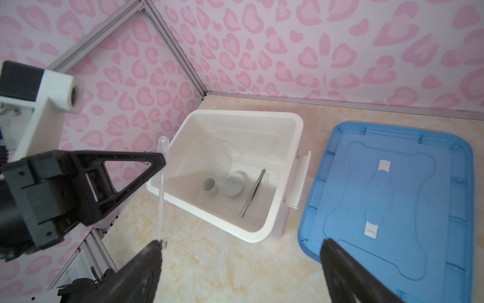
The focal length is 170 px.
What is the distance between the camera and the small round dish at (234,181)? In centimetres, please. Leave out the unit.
49.3
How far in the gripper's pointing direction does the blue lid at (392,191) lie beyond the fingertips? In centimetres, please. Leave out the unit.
21.3
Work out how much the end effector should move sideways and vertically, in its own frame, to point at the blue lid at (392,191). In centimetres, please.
right by 31.5, down by 13.7
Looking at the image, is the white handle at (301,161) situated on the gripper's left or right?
right
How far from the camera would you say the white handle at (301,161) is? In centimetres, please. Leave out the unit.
30.5
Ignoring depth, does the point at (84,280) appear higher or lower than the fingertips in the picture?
lower
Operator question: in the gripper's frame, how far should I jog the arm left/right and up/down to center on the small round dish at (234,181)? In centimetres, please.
left by 1.3, down by 20.6
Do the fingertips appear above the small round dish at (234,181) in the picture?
no
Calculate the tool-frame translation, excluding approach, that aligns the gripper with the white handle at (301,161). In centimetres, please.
right by 11.2, down by 6.4
